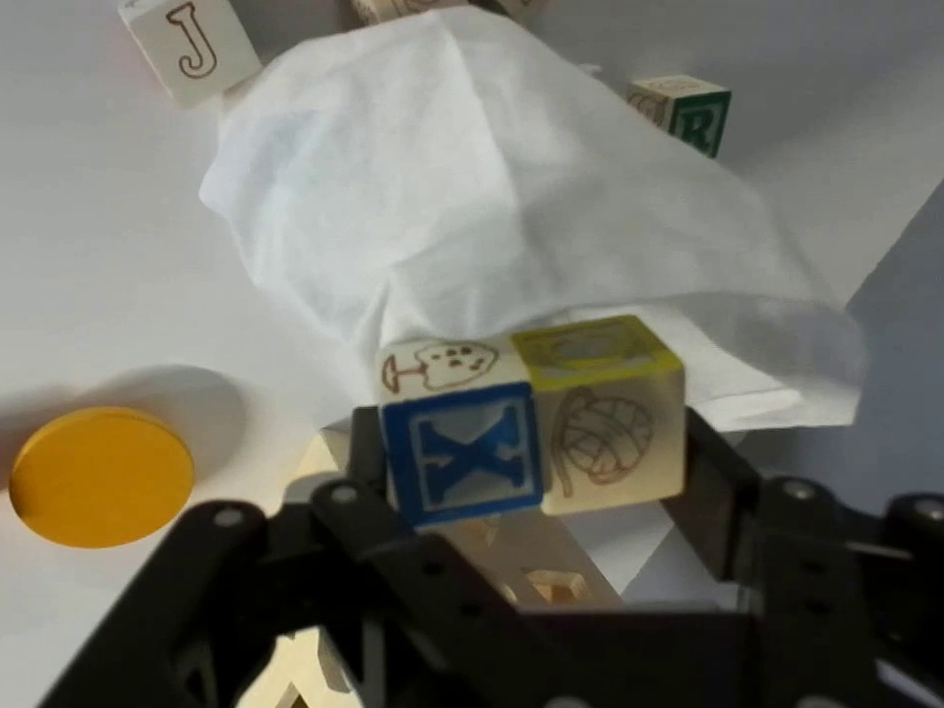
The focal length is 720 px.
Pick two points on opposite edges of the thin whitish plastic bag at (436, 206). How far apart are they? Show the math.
Real span ≈ 17.0 cm
Edge pixels: (201, 188), (791, 234)
Span in the image = √((791 − 201)² + (234 − 188)²) = 592 px
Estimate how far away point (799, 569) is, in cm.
9.4
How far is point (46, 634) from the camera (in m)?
0.366
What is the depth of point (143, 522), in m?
0.320
